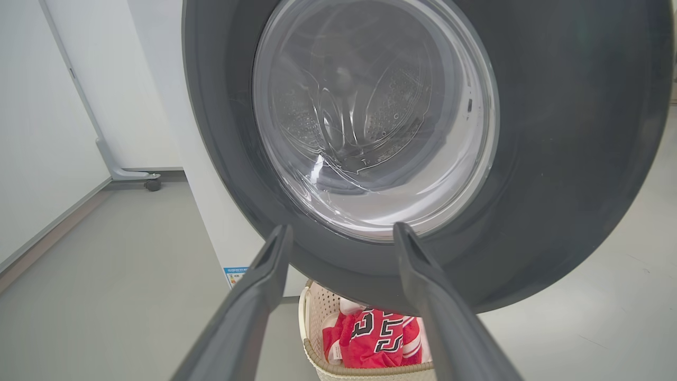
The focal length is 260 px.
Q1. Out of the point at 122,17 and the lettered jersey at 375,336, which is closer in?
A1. the lettered jersey at 375,336

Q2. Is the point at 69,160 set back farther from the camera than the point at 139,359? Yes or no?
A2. yes

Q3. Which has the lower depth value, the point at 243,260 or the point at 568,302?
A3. the point at 243,260

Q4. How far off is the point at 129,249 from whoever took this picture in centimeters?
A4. 66.3 cm

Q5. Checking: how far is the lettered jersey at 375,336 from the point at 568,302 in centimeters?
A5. 62.0 cm

